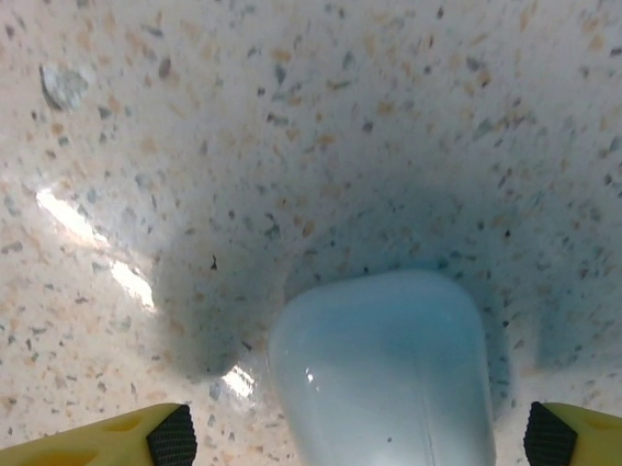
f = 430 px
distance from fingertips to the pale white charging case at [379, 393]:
0.015 m
